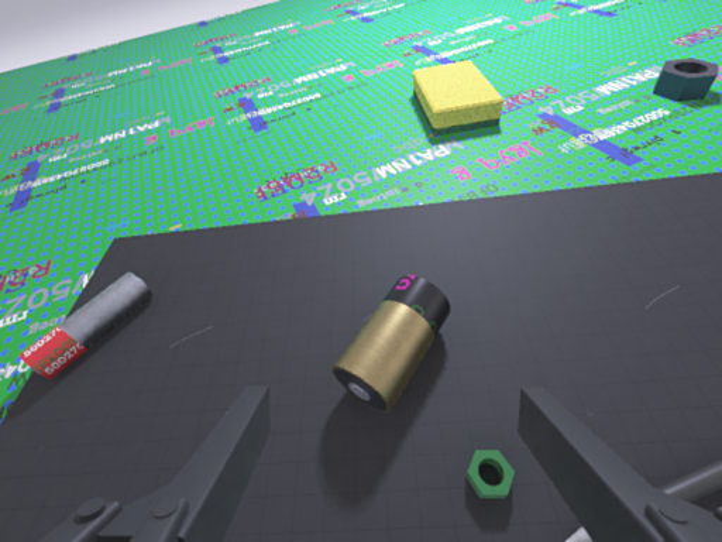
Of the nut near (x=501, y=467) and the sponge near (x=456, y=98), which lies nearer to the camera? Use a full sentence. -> Of the nut near (x=501, y=467) and the sponge near (x=456, y=98), the shallower in depth is the nut.
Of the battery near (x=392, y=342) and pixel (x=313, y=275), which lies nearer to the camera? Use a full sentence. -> Of the battery near (x=392, y=342) and pixel (x=313, y=275), the shallower in depth is the battery near (x=392, y=342).
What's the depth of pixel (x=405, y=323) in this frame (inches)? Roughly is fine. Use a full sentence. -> Pixel (x=405, y=323) is at a depth of 7 inches.
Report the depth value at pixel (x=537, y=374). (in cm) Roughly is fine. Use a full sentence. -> Seen from the camera, pixel (x=537, y=374) lies at a depth of 18 centimetres.
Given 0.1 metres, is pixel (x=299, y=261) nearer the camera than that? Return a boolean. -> false
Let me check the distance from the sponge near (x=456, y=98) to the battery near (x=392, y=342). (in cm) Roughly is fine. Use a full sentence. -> As the crow flies, the sponge near (x=456, y=98) to the battery near (x=392, y=342) is 26 centimetres.
